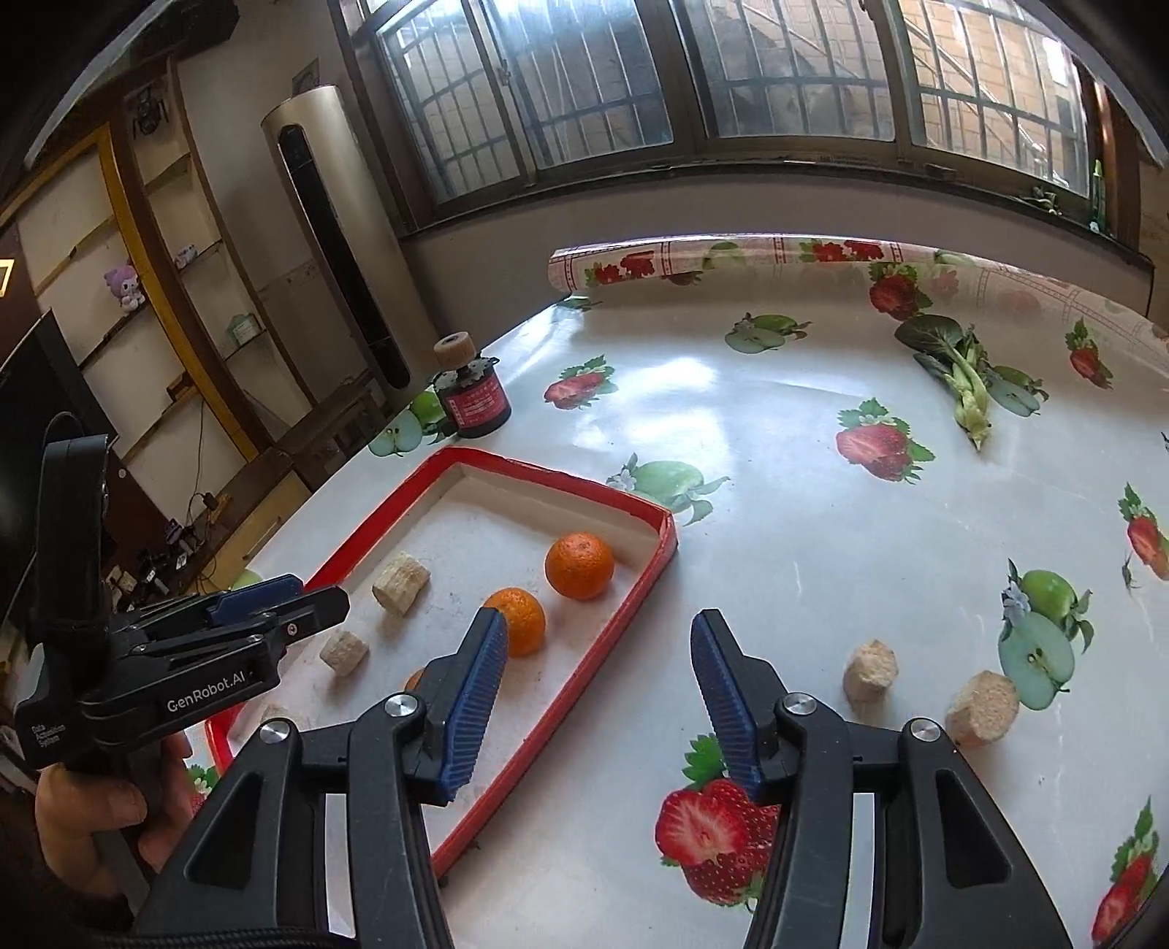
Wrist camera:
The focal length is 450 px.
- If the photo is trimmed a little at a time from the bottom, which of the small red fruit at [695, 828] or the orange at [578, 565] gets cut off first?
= the small red fruit
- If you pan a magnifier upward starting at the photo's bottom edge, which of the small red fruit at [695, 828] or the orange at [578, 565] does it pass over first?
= the small red fruit
